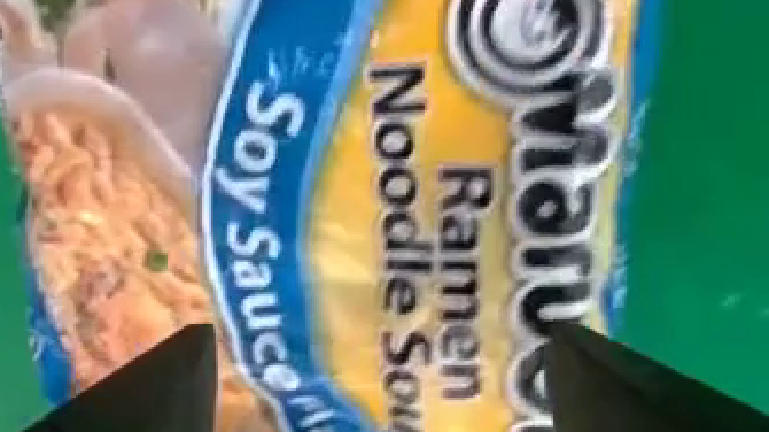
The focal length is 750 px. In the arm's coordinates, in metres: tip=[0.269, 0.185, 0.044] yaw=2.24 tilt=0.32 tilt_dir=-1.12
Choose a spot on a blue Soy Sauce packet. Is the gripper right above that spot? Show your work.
Blue Soy Sauce packet: at (333, 198)
Going straight down, the gripper lands at: (419, 325)
Offset right in the picture ≈ -0.014 m
Offset up in the picture ≈ 0.020 m
Picture right, in the arm's axes = (cos(yaw), sin(yaw)) = (cos(2.24), sin(2.24)) = (-0.620, 0.784)
Picture up, in the arm's axes = (-sin(yaw), cos(yaw)) = (-0.784, -0.620)
Move = offset right * picture right + offset up * picture up = -0.014 * (-0.620, 0.784) + 0.020 * (-0.784, -0.620) = (-0.007, -0.023) m
New position = tip + move = (0.269, 0.185) + (-0.007, -0.023) = (0.262, 0.162) m
Length of the move = sqrt((-0.007)^2 + (-0.023)^2) = 0.024 m
Lined up (within 0.02 m)? 0.024 >= 0.02, so no
